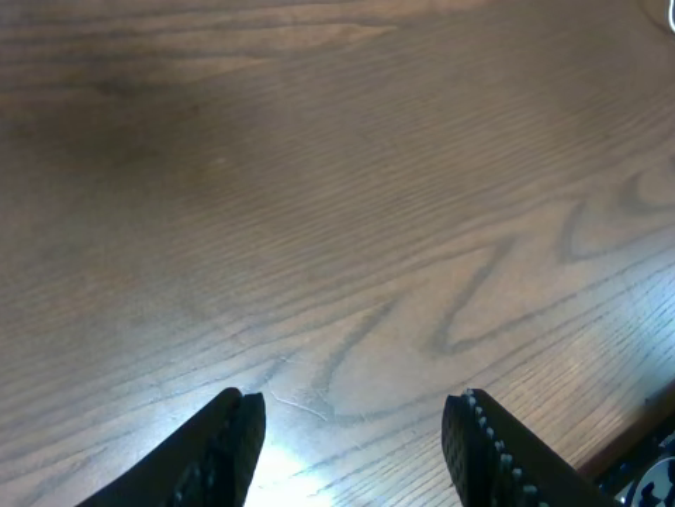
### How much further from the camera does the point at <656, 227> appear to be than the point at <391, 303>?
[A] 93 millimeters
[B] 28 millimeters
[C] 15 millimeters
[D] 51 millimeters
A

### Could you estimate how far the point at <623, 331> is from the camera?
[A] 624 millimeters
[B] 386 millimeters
B

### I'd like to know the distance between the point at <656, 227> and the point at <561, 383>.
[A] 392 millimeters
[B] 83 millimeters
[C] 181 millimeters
C

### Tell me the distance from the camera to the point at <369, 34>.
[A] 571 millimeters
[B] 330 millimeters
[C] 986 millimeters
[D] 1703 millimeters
B

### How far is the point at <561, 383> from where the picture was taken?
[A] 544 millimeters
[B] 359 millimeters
B

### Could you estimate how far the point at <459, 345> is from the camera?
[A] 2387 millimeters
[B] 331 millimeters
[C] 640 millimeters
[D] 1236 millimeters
B

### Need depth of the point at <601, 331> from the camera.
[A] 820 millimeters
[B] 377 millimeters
B

